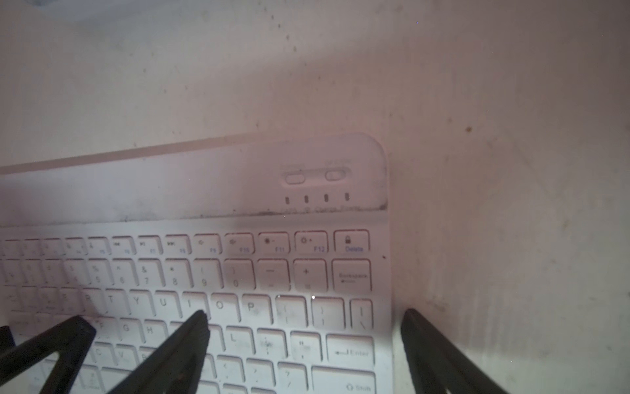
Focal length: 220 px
how far between the surface at (271, 113) and the surface at (200, 312) 82 mm
How far is the surface at (200, 312) from where the picture was taken? 90 mm
How far is the surface at (271, 113) from where the picture was taken? 93 mm
Determine the distance from the surface at (485, 367) to the surface at (198, 353). 120 mm
